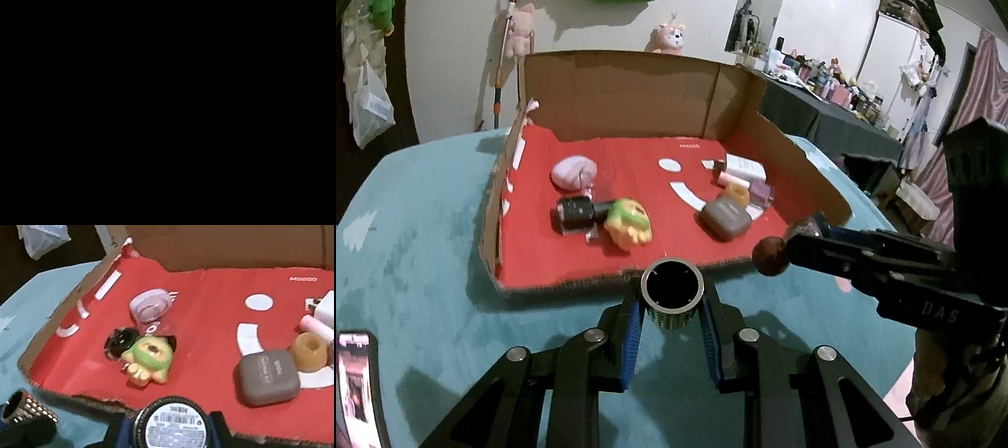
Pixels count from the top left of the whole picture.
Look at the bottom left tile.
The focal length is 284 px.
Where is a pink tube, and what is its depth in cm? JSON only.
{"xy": [318, 326], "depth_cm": 24.1}
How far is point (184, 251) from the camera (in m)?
0.399
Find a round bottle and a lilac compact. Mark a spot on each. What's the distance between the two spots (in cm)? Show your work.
Round bottle: at (176, 434), depth: about 10.5 cm
Lilac compact: at (150, 305), depth: about 33.7 cm
Difference across the image: about 8.7 cm
Depth difference = 33.7 - 10.5 = 23.2 cm
Total distance = sqrt(difference across the image^2 + depth difference^2) = sqrt(8.7^2 + 23.2^2) = 24.8 cm
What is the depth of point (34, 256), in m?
1.168
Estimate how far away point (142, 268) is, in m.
0.415
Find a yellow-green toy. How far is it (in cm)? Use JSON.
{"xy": [149, 358], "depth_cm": 25.6}
